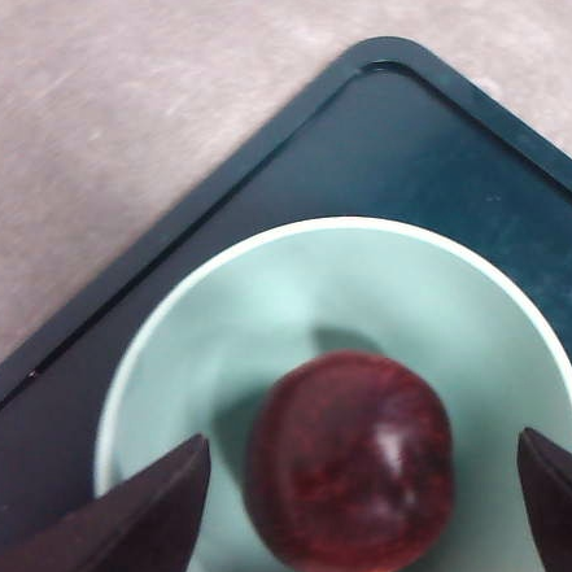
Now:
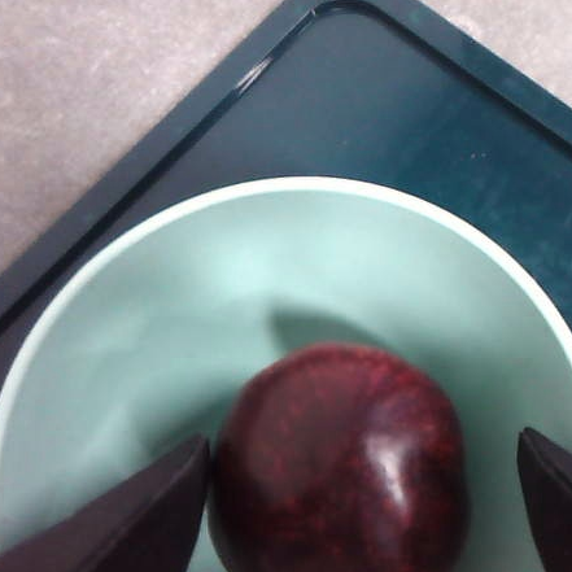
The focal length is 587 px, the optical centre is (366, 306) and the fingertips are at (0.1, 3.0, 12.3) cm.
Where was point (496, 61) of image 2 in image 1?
[511, 119]
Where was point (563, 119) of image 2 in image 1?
[567, 171]
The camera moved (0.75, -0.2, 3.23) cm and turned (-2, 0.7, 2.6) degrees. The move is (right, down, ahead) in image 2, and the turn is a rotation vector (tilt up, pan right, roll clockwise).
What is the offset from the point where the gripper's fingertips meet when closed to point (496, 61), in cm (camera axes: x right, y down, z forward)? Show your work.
Match in image 1: (511, 119)
Lens distortion: small
With the camera's turn undone = (511, 119) rotated by (2, -0.7, -2.6) degrees = (496, 90)
Parallax in y = 90 − 61 = 29 px
Pixels from centre = 90 − 306 = -216 px
Depth = (focal length × move down − pixels from centre × move ahead) ÷ parallax = (587 × (-0.2) − (-216) × 3.23) ÷ 29 = (-117.4 − (-697.68)) ÷ 29 = 580.28 ÷ 29 = 20.0 cm
Right of the camera = (x − centre x) × depth ÷ focal length = (496 − 366) × 20.0 ÷ 587 = 4.4 cm
Down from the camera = (y − centre y) × depth ÷ focal length = (61 − 306) × 20.0 ÷ 587 = -8.3 cm
Offset = (right, down, depth) − fingertips = (4.4, -8.3, 20.0) − (0.1, 3.0, 12.3) = (4.3, -11.3, 7.7) cm
Would the fingertips close on that exact spot? no
